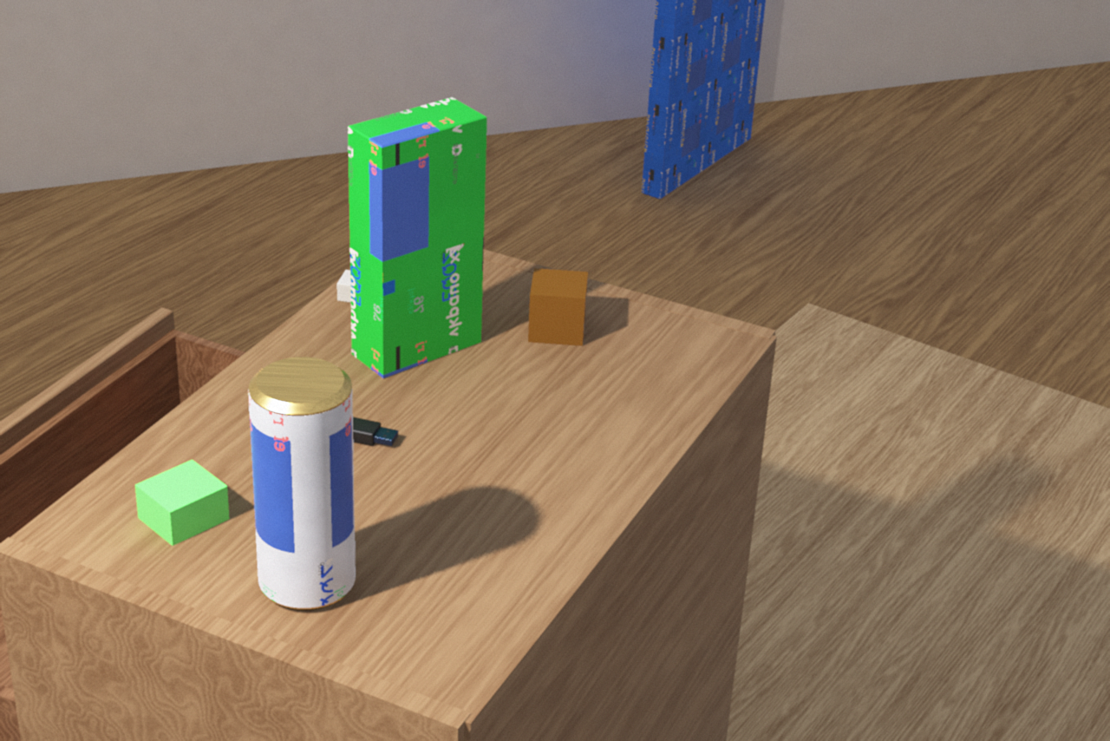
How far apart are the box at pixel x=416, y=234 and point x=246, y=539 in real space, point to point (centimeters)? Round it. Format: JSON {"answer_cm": 23}
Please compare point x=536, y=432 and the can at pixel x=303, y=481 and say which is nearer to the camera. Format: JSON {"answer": "can at pixel x=303, y=481"}
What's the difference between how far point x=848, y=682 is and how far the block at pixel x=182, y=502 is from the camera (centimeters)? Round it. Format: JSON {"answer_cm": 76}
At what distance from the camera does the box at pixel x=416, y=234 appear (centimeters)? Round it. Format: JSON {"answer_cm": 116}
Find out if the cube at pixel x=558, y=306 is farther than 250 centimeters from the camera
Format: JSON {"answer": false}
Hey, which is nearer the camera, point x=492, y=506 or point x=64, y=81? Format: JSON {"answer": "point x=492, y=506"}
